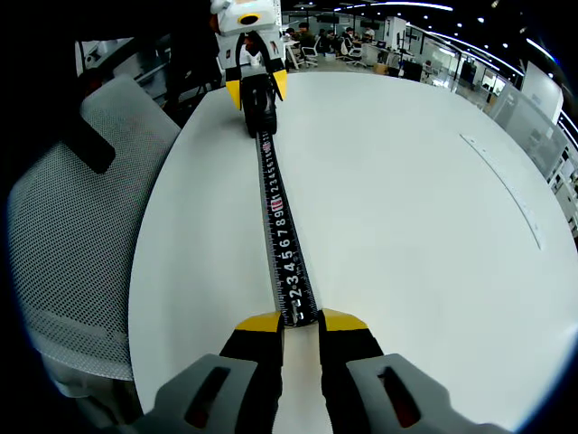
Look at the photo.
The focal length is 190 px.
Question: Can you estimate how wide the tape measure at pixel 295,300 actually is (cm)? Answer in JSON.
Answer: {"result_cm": 2.5}

